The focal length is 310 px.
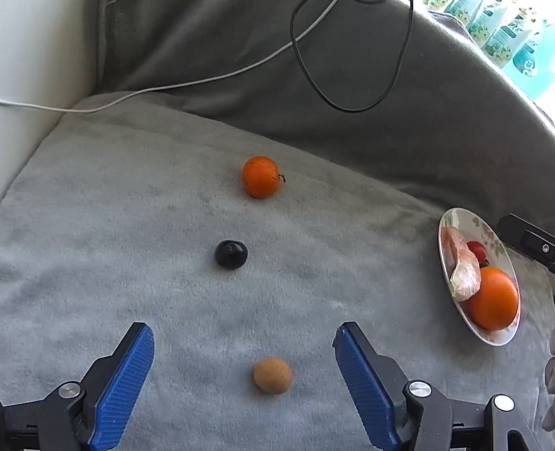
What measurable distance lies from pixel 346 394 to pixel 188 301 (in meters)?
0.140

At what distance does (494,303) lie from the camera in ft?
0.874

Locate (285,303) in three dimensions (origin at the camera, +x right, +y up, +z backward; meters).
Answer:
(0.007, -0.061, -0.240)

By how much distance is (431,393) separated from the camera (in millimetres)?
70

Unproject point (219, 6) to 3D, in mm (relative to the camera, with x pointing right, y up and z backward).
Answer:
(-48, 208, -240)

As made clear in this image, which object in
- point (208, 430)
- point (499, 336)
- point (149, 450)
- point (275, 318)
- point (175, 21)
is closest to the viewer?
point (149, 450)

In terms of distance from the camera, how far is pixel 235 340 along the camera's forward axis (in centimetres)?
21.0

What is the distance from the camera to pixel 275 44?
0.907ft

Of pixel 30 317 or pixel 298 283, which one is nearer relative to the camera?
pixel 30 317

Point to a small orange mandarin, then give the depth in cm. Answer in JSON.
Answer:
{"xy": [261, 176], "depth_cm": 26.4}

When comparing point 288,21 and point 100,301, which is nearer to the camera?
point 100,301

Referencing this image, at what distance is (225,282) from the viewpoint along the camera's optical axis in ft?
0.753

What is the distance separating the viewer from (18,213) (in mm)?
188

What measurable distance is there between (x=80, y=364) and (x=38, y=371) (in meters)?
0.031

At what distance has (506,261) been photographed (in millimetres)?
352

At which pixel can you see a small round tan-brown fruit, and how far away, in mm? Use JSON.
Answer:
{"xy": [271, 375], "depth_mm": 188}

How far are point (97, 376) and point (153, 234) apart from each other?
16.6 cm

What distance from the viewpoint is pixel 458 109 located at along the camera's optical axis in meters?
0.298

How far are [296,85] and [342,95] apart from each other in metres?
0.051
